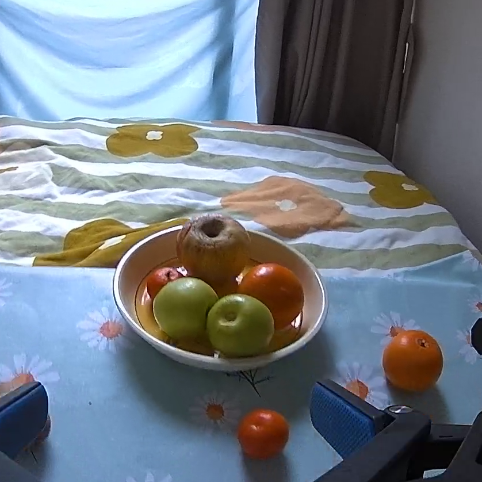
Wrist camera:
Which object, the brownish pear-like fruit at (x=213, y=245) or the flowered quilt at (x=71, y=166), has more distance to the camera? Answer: The flowered quilt
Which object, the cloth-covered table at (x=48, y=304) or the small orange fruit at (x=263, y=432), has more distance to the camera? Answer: The cloth-covered table
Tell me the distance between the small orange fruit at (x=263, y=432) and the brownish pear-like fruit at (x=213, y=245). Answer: 0.179 metres
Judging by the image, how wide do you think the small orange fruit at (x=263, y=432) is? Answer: 0.037 metres
